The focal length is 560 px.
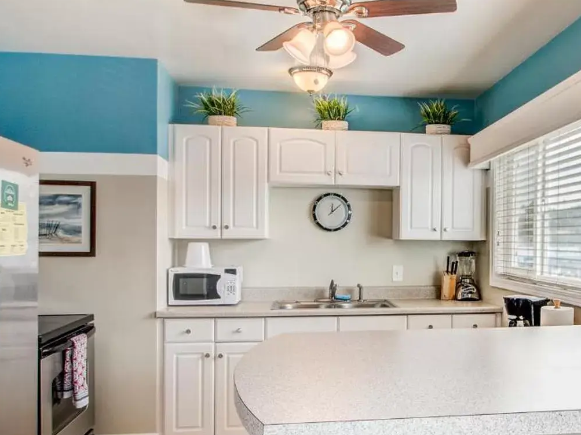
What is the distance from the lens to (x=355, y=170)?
396cm

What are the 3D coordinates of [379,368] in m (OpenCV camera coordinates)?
(0.19, 0.33, 1.17)

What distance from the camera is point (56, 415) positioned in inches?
115

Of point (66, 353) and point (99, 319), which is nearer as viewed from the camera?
point (66, 353)

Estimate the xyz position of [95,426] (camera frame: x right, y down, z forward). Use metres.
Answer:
(-1.19, 1.31, 3.61)

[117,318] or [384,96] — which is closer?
[117,318]

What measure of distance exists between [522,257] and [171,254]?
7.82ft

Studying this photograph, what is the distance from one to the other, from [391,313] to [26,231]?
2.07 m

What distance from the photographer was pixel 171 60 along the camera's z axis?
380cm

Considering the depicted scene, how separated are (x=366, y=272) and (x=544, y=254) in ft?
5.12

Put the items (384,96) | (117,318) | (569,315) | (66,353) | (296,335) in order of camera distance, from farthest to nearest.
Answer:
(384,96)
(117,318)
(66,353)
(569,315)
(296,335)

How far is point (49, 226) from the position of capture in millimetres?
3727

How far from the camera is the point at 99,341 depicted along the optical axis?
365 cm

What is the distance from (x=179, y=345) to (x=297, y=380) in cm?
267

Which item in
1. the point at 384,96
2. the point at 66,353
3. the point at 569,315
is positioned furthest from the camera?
the point at 384,96

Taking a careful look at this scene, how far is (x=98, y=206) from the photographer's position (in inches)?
146

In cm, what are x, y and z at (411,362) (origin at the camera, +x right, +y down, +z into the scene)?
(28, 33, 123)

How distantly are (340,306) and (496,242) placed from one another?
1.18 metres

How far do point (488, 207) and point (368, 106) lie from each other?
1.20 m

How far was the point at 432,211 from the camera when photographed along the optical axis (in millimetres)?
3946

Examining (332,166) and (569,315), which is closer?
(569,315)

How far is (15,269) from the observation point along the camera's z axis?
97.1 inches

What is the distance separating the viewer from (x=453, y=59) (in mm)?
3434
